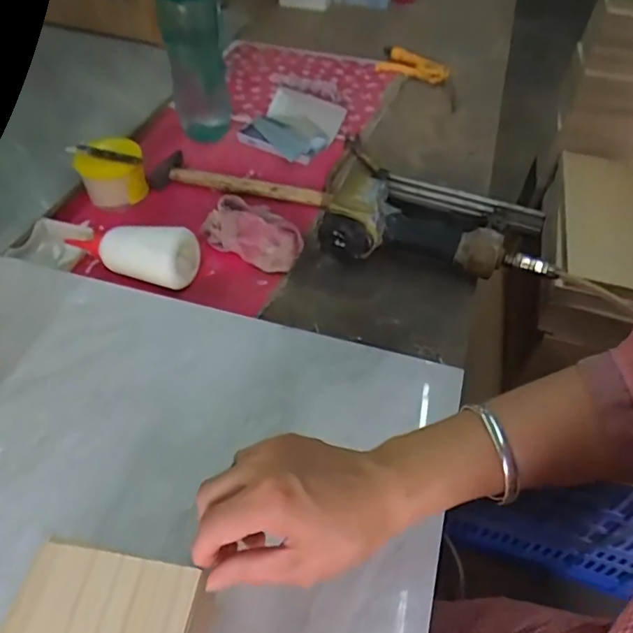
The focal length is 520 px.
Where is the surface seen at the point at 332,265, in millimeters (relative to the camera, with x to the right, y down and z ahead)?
(19, -58, 599)

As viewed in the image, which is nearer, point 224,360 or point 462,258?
point 224,360

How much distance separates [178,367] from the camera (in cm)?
47.9

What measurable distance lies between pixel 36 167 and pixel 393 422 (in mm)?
555

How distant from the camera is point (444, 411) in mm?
473

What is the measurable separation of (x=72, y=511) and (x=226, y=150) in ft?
1.77

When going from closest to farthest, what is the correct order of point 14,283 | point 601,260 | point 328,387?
point 328,387 → point 14,283 → point 601,260

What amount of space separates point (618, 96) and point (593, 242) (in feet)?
0.76

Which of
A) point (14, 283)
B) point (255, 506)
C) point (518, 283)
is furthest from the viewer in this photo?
point (518, 283)

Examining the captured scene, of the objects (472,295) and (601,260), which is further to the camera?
(601,260)

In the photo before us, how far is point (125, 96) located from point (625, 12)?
0.72m

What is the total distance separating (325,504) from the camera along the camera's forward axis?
0.29 m

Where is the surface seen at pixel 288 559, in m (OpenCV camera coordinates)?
(-0.016, 0.139, 0.300)

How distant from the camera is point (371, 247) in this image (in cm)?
58.1

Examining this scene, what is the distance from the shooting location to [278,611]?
34.6 cm

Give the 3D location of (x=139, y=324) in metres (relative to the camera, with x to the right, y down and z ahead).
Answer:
(-0.173, 0.008, 0.513)

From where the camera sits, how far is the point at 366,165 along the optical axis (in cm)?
73.1

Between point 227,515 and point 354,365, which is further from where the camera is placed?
point 354,365

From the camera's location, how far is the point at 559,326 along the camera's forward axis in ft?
2.17

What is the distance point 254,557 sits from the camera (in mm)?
306

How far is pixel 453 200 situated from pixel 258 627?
49.4cm

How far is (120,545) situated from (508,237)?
531 mm

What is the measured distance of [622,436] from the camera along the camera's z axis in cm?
31.0
